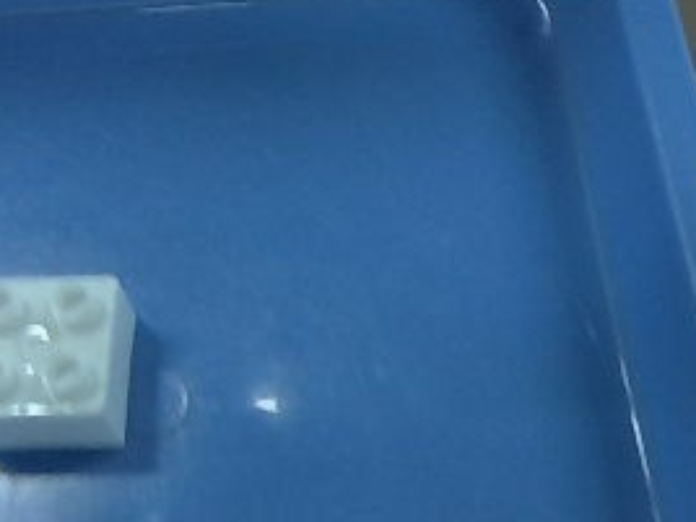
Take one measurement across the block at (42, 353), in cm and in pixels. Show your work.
Real span ≈ 3.6 cm
Opposite edges: (42, 279), (42, 447)
Span in pixels = 447 − 279 = 168 px
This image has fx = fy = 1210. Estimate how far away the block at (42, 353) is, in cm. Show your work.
Depth = focal length × real span / span in pixels = 1210 × 3.6 / 168 = 25.9 cm
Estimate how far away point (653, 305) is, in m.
0.272
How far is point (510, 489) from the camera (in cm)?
26.6
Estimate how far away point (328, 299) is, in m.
0.286
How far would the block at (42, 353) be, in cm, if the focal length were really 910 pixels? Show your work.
Depth = focal length × real span / span in pixels = 910 × 3.6 / 168 = 19.5 cm
